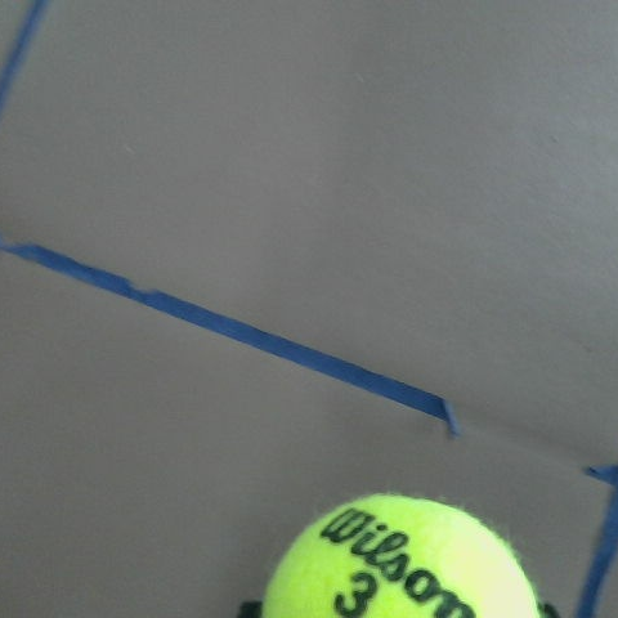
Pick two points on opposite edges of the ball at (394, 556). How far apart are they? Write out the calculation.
True size ~ 5.4 cm
Opposite edges: (285, 556), (514, 556)
Size in pixels = 514 - 285 = 229 px
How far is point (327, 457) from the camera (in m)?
0.301
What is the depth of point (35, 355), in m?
0.330
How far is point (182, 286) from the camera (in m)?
0.326
